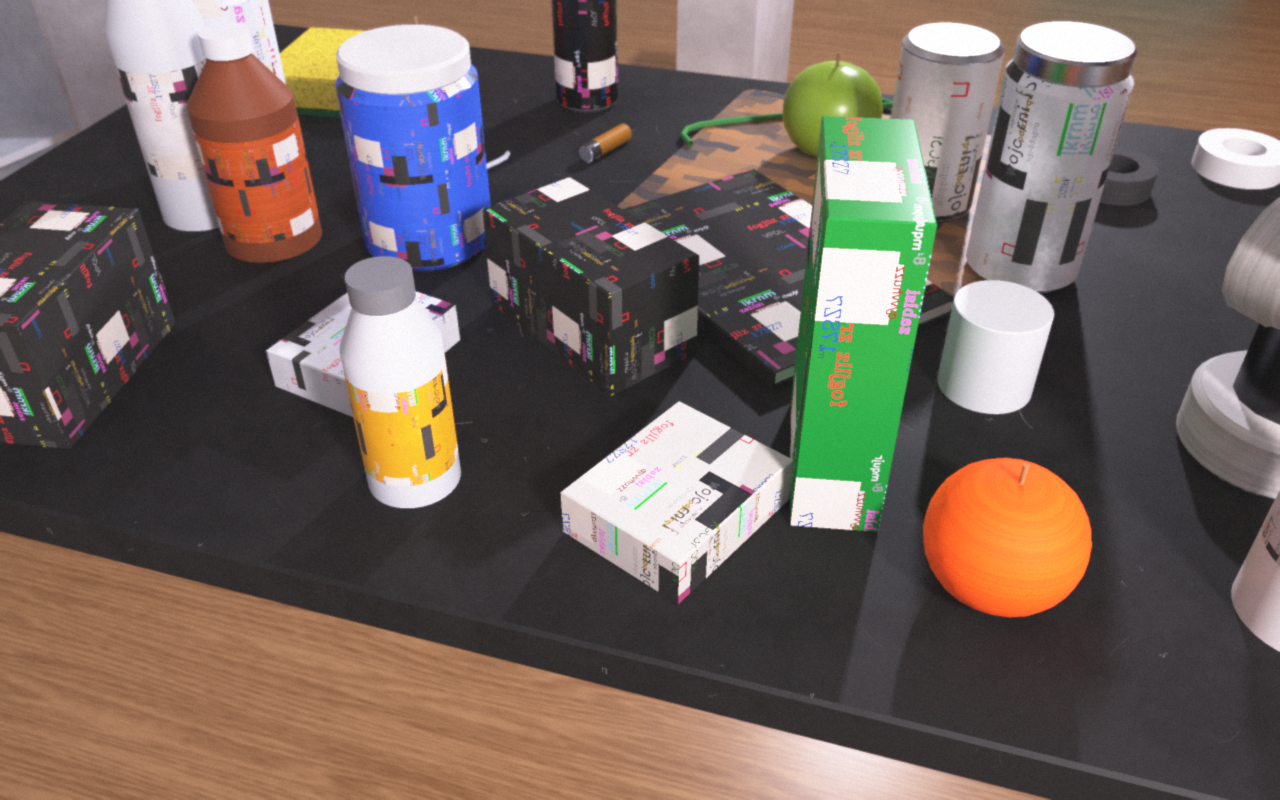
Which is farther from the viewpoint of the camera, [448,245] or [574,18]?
[574,18]

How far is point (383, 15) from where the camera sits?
2.979 meters

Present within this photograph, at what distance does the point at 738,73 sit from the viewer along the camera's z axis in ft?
6.485

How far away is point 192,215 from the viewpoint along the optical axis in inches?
29.92

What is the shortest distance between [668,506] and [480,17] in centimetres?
272.7

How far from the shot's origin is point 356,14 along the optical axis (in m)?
2.985

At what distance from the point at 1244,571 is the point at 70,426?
1.935 feet

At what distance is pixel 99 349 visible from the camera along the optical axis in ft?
1.972

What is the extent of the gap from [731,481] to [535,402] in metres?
0.144

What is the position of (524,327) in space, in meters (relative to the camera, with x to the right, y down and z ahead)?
(-0.071, -0.045, 0.669)

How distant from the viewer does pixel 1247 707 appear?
0.454 m

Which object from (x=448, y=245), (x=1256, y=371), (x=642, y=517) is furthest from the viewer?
(x=448, y=245)

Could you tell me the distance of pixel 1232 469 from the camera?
551 mm

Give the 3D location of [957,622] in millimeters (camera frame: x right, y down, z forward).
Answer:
(144, 101, 490)

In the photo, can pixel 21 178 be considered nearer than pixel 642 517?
No

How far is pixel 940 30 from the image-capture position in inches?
28.67

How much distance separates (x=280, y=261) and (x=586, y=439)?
0.284 m
